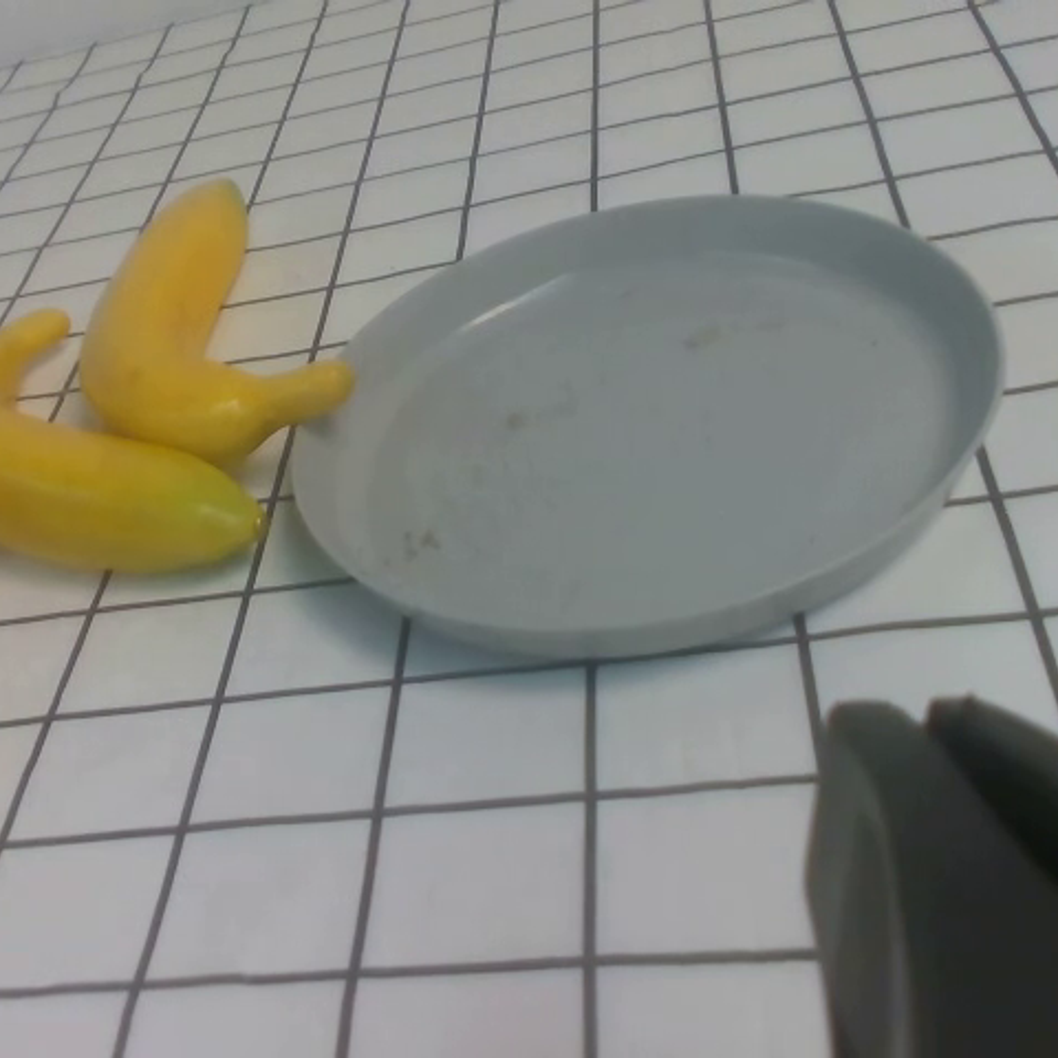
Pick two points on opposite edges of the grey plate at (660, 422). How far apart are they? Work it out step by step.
Physical size ≈ 18.6 cm
Edges: (294, 493), (1001, 364)
Size in the image = sqrt((1001 - 294)^2 + (493 - 364)^2) = 719 px
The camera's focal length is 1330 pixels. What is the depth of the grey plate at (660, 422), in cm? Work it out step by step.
Distance = focal length * physical size / size in the image = 1330 * 18.6 / 719 = 34.4 cm
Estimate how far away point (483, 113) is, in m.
0.566
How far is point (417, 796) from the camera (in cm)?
30.6
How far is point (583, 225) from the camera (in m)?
0.437
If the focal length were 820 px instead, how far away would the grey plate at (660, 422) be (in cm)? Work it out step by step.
Distance = focal length * physical size / size in the image = 820 * 18.6 / 719 = 21.2 cm
